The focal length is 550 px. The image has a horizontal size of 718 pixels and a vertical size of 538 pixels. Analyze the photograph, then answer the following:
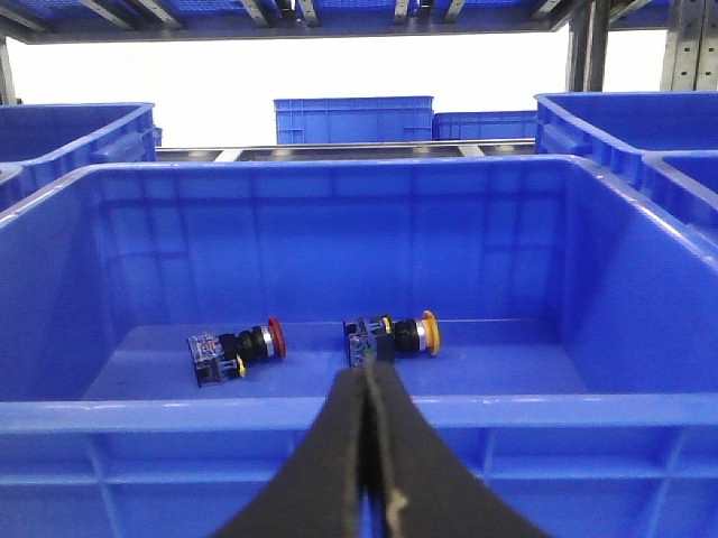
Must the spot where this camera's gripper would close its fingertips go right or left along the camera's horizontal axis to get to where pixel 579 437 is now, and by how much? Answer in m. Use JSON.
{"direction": "right", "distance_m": 0.075}

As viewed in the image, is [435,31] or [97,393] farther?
[435,31]

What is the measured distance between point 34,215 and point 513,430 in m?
0.352

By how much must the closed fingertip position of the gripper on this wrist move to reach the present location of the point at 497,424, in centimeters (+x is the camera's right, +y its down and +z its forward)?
(4.4, 2.4, 6.8)

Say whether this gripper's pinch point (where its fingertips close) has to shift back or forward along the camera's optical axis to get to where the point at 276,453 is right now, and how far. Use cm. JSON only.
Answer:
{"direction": "forward", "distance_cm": 8.1}

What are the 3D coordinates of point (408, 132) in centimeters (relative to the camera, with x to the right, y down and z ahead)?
(14.8, -34.0, 152.4)

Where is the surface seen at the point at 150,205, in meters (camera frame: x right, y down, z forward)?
(-0.178, -0.044, 0.484)

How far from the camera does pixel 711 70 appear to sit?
1301mm

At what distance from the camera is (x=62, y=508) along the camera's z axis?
210 mm

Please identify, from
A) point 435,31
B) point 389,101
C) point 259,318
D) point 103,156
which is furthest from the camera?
point 435,31

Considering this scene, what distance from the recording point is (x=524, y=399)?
0.193 metres

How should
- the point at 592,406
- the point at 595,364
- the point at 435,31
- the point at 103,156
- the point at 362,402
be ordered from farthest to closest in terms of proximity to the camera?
the point at 435,31, the point at 103,156, the point at 595,364, the point at 592,406, the point at 362,402

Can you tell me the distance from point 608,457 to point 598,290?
0.245m

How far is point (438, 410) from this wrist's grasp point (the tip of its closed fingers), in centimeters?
8.1

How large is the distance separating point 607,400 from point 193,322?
0.418m

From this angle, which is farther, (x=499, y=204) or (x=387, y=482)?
(x=499, y=204)

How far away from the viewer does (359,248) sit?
50.0 cm

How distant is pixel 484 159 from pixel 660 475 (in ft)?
1.037

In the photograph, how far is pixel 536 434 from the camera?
194 mm

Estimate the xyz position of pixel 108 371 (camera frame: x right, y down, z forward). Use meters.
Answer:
(-0.210, 0.098, 0.472)

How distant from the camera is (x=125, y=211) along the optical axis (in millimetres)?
486

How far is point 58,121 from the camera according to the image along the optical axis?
78.6 cm

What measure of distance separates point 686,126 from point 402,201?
530 mm

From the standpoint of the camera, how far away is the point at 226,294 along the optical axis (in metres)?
0.520

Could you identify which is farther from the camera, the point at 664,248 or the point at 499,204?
the point at 499,204

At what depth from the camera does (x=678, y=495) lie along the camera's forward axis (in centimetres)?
20.6

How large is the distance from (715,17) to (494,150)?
65.6cm
